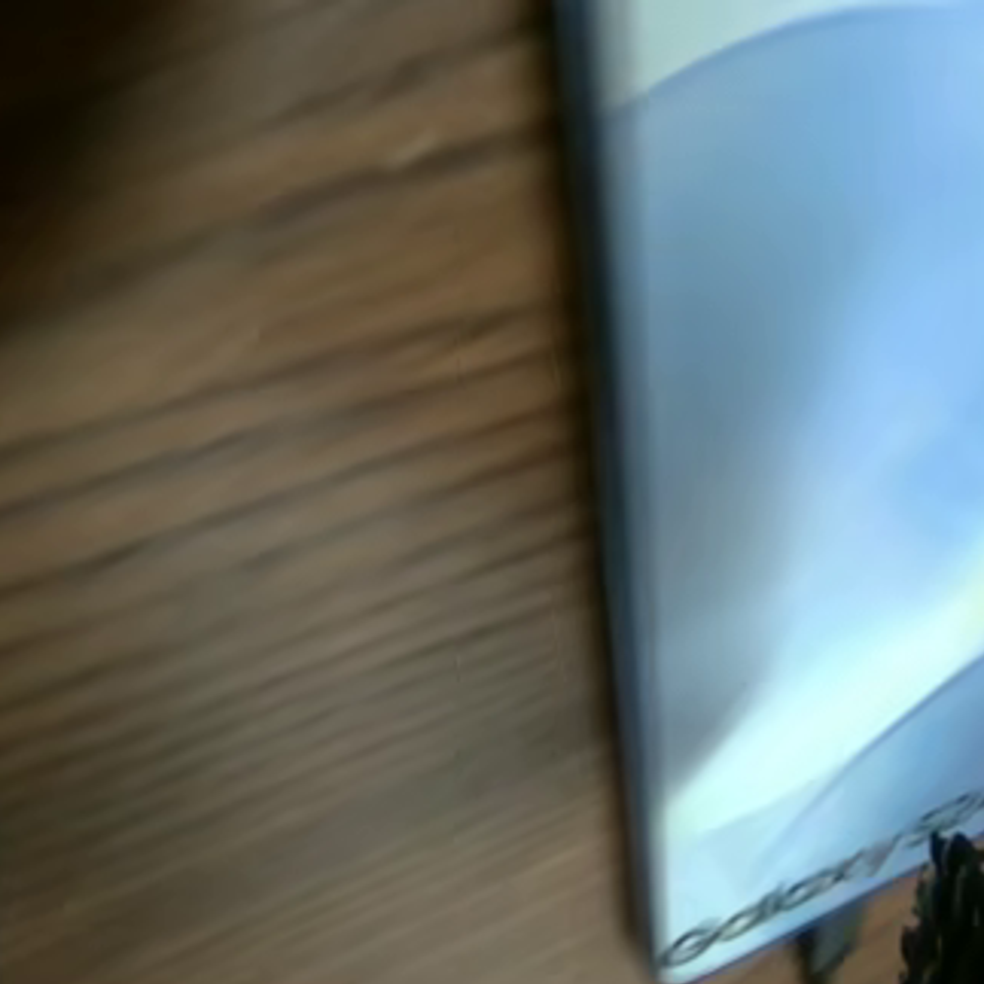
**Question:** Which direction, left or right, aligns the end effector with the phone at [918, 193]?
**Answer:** right

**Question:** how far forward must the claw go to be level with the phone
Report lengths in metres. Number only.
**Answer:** 0.024

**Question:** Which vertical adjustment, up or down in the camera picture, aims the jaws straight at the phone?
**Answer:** up

